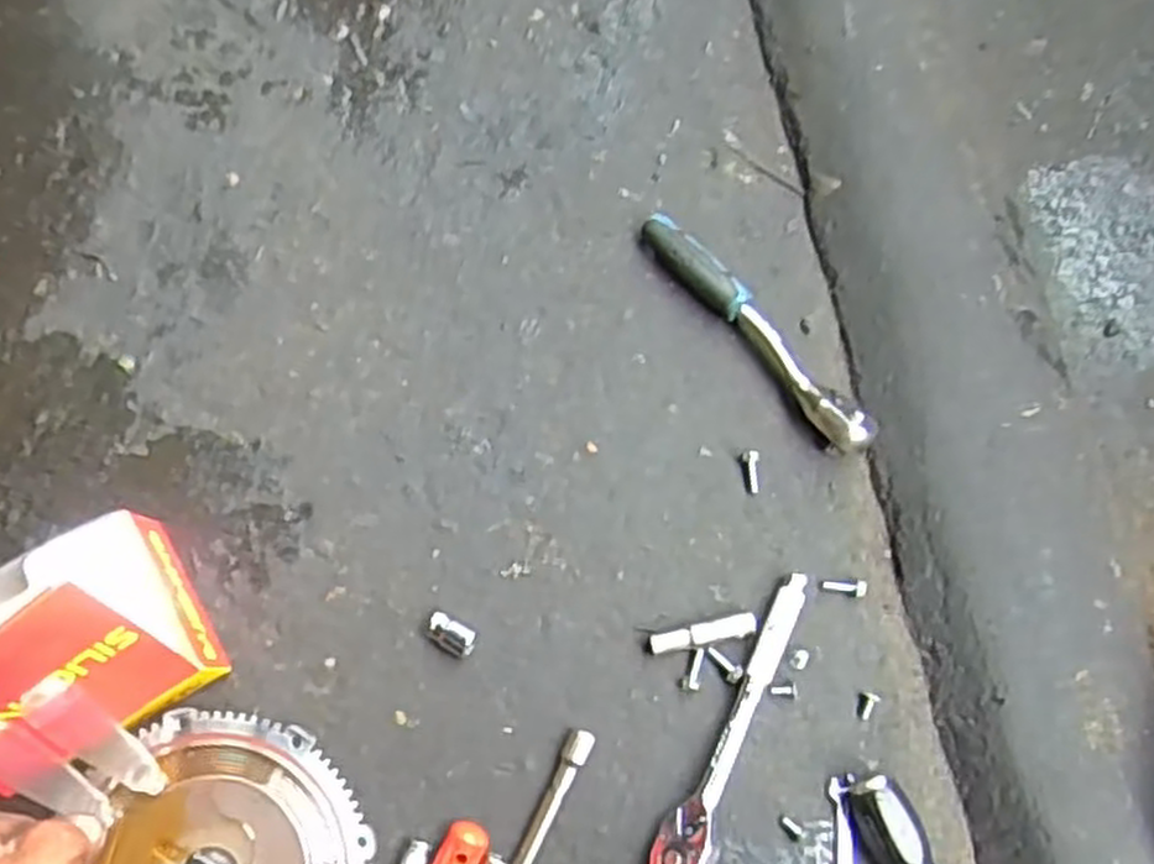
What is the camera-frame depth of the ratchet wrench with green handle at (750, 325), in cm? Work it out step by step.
Opposite edges: (648, 218), (865, 449)
Real size across the view ≈ 20.6 cm
Size in the image = √((865 − 648)² + (449 − 218)²) = 317 px
Focal length ≈ 930 px
Distance from the camera = focal length × real size / size in the image = 930 × 20.6 / 317 = 60.4 cm
